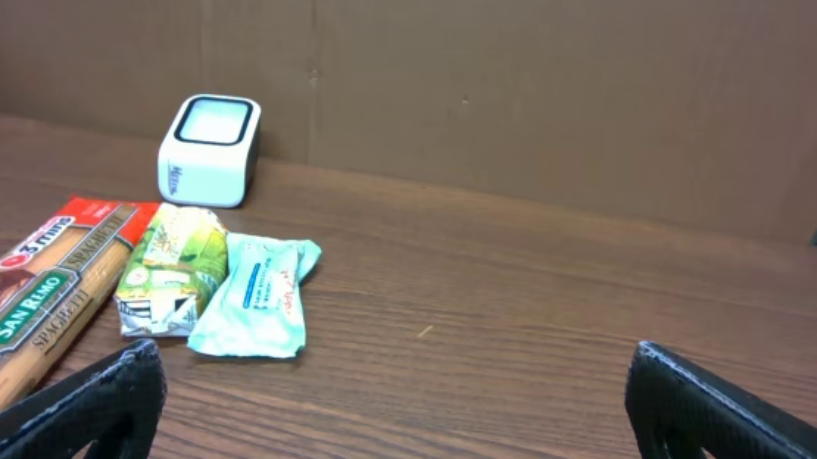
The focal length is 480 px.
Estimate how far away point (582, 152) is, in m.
0.602
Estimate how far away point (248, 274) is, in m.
0.360
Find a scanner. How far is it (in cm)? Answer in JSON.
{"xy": [211, 150], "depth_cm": 49.2}
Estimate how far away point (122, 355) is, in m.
0.083
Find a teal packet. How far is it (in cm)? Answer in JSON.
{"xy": [258, 296], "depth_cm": 34.2}
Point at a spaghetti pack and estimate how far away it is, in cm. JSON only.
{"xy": [31, 314], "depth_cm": 29.8}
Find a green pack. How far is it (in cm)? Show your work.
Pixel: (177, 271)
Endpoints: (133, 256), (212, 296)
Span in the image = sqrt((212 - 133)^2 + (296 - 256)^2) = 89 px
True span: about 6.4 cm
Distance = focal length * true span / span in the image = 480 * 6.4 / 89 = 34.5 cm
